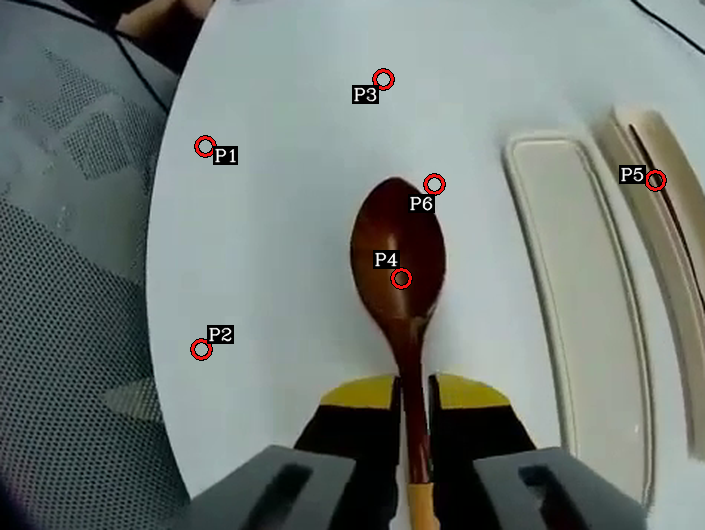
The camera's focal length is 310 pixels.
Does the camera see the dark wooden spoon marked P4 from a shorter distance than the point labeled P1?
yes
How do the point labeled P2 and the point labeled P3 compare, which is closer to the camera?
point labeled P2
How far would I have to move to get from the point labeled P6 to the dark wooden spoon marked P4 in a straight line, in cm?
5.2
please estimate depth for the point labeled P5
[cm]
11.7
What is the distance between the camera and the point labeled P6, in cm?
14.6
